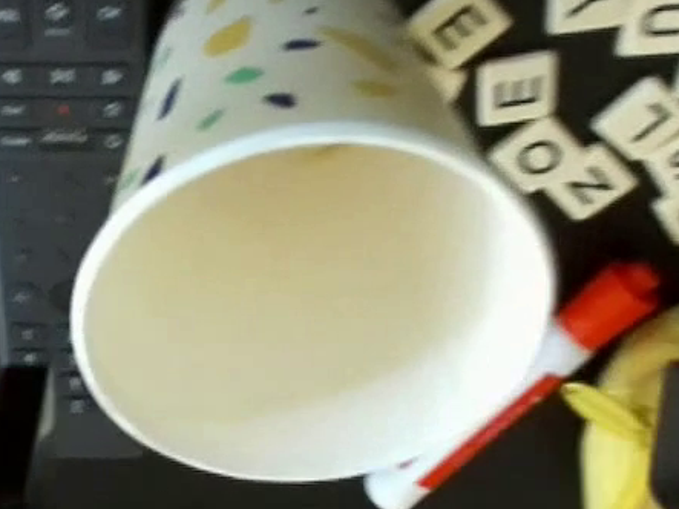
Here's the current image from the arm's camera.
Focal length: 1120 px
**Question:** Which is farther out, the spot at column 120, row 223 or the spot at column 272, row 180?
**Answer:** spot at column 272, row 180

**Question:** Depth reading at the small blocks at column 646, row 117 in mm? Roughly is fine.
**Answer:** 327

**Question:** Which object lies further away from the lens, the remote at column 60, row 77 or the spot at column 126, row 479?
**Answer:** spot at column 126, row 479

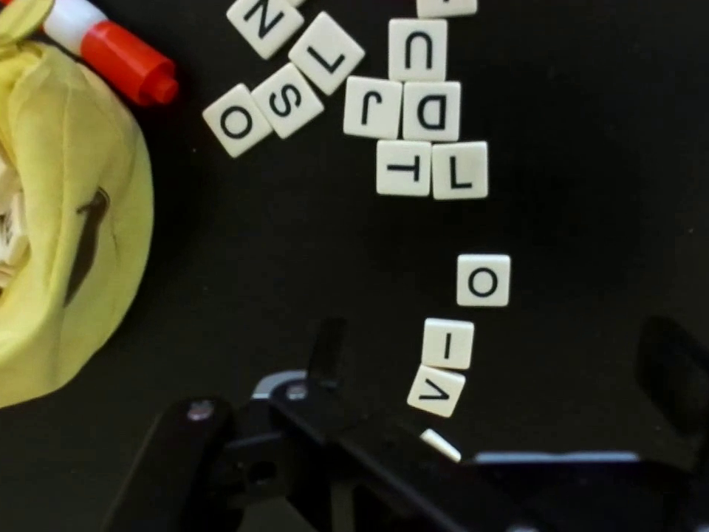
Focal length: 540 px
**Question:** Which is farther out, the spot at column 422, row 57 or the spot at column 329, row 287?
**Answer:** spot at column 329, row 287

**Question:** Depth reading at the yellow banana-shaped pouch at column 108, row 229 in mm? Roughly is fine.
**Answer:** 191

**Question:** Which object lies further away from the lens, the spot at column 596, row 476 or the spot at column 594, row 24?
**Answer:** spot at column 594, row 24

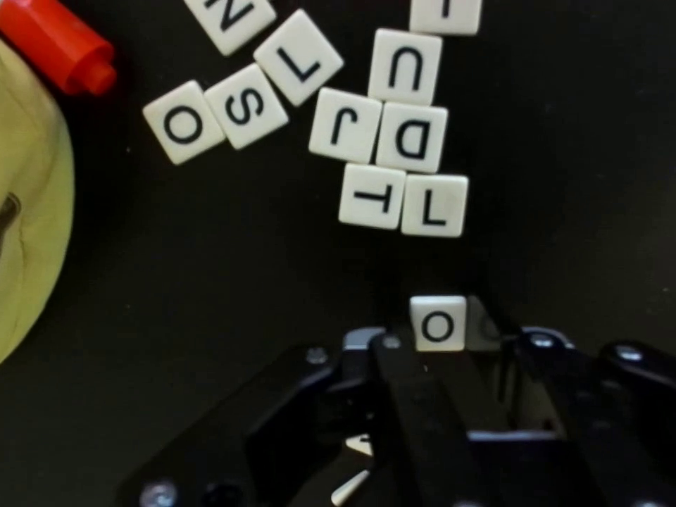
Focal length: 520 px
**Question:** Which is farther out, the yellow banana pouch at column 33, row 182 or the spot at column 415, row 299?
**Answer:** spot at column 415, row 299

**Question:** Depth reading at the spot at column 643, row 451 in mm? Roughly is fine.
**Answer:** 79

**Question:** Which object lies further away from the lens, the spot at column 3, row 146 or the spot at column 156, row 271?
**Answer:** spot at column 156, row 271

